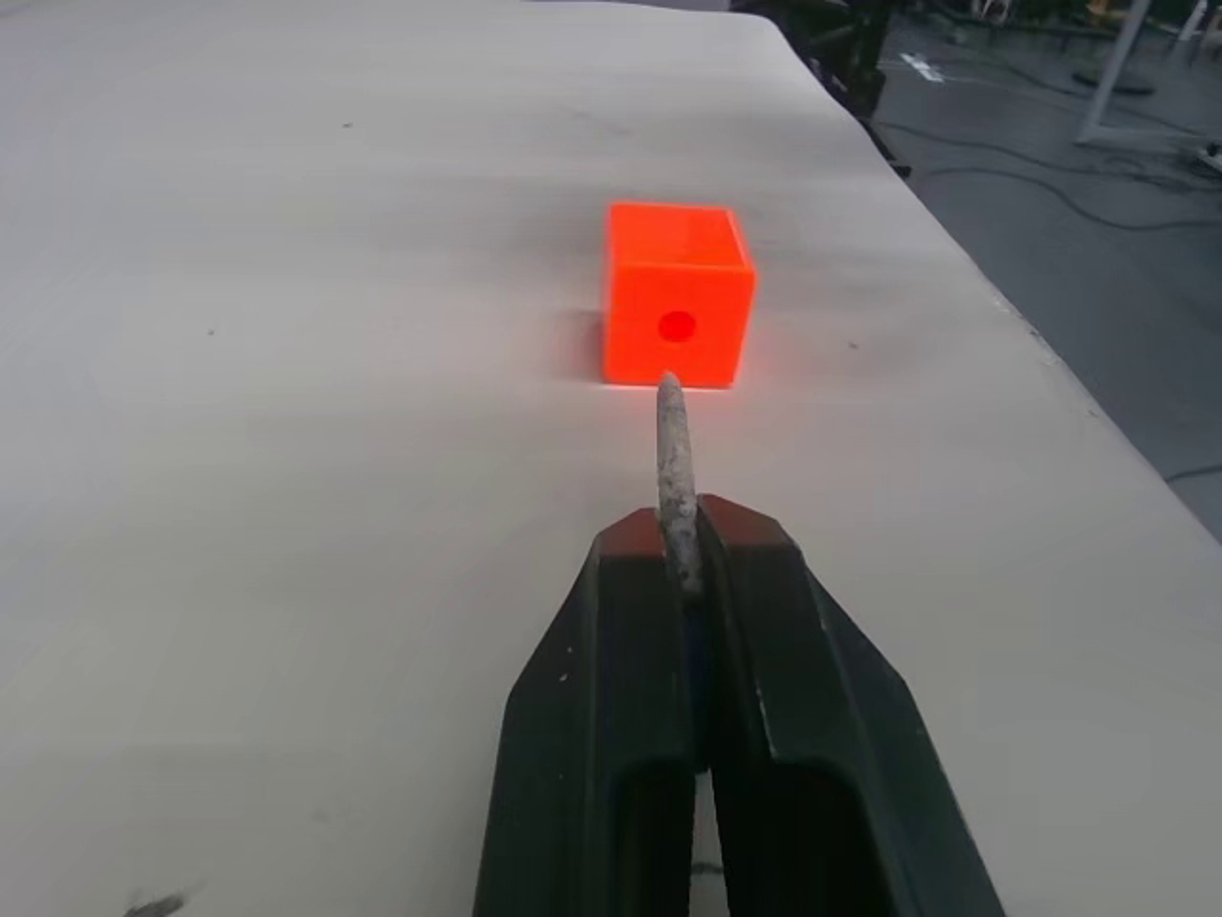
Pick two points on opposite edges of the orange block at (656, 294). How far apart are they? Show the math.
Real span ≈ 2.9 cm
Edge pixels: (604, 292), (753, 298)
Span in the image = √((753 − 604)² + (298 − 292)²) = 149 px
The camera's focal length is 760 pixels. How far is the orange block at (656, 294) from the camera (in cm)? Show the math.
Distance from the camera = focal length × real span ÷ span in the image = 760 × 2.9 ÷ 149 = 14.8 cm
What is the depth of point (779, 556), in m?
0.076
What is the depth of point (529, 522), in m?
0.129
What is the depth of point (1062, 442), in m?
0.158
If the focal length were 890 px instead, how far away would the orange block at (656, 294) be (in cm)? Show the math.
Distance from the camera = focal length × real span ÷ span in the image = 890 × 2.9 ÷ 149 = 17.3 cm
